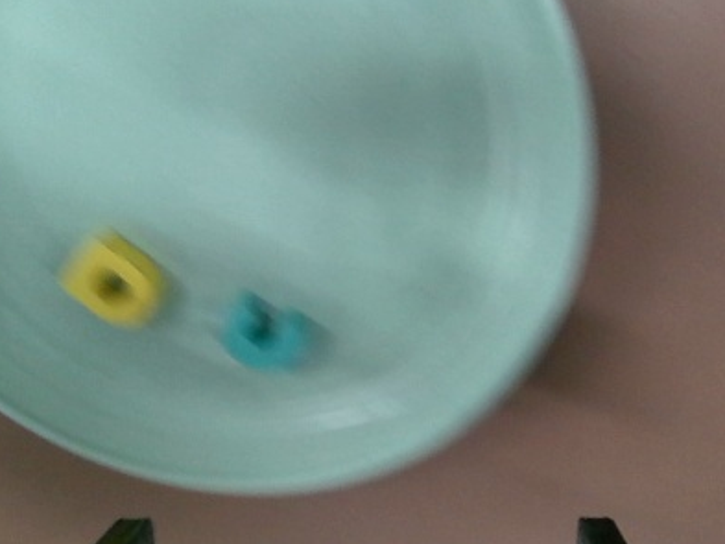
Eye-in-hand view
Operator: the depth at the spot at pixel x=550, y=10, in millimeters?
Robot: Around 147 mm.
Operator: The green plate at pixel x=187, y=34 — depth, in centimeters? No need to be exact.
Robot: Close to 19 cm.
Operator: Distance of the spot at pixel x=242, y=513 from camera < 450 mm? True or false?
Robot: True.
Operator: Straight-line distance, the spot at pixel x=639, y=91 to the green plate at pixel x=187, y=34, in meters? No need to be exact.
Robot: 0.12 m
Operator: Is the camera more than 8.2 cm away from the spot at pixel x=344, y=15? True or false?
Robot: True.
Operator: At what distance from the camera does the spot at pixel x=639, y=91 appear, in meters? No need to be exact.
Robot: 0.18 m.
